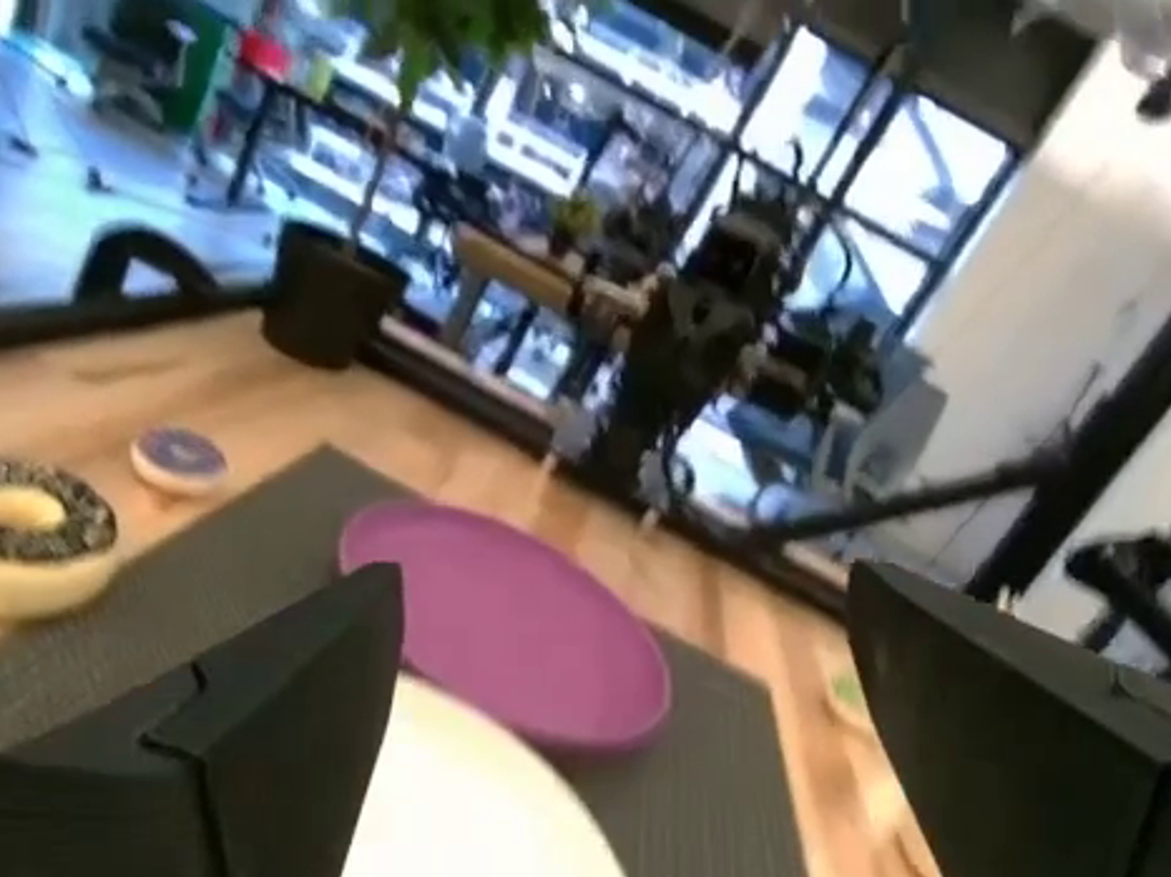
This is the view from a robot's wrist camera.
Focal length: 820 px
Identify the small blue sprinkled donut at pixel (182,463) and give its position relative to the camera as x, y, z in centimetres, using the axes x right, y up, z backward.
(-20.1, -0.1, -43.4)
